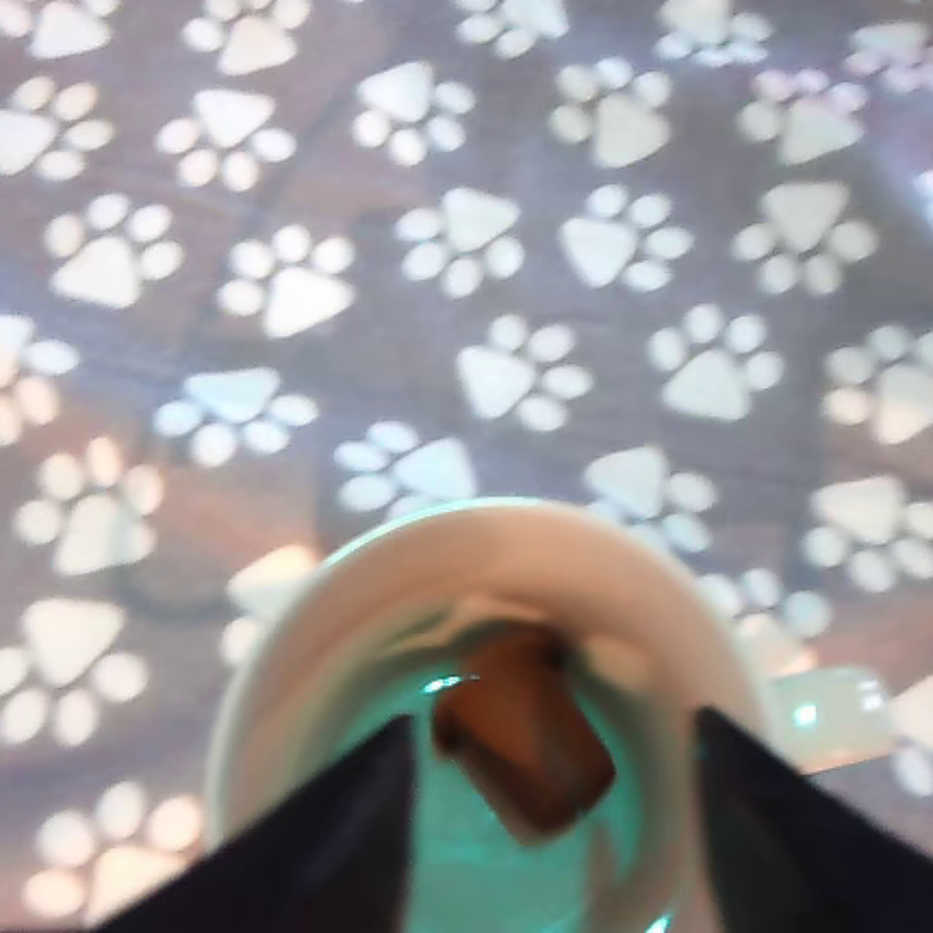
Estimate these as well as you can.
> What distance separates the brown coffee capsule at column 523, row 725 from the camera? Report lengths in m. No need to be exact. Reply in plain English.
From the viewpoint of this photo, the brown coffee capsule at column 523, row 725 is 0.20 m away.
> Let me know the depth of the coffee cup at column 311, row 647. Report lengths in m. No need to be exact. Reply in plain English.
From where the picture was taken, the coffee cup at column 311, row 647 is about 0.16 m away.
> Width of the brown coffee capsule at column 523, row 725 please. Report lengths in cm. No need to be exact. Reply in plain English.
The true width of the brown coffee capsule at column 523, row 725 is 4 cm.
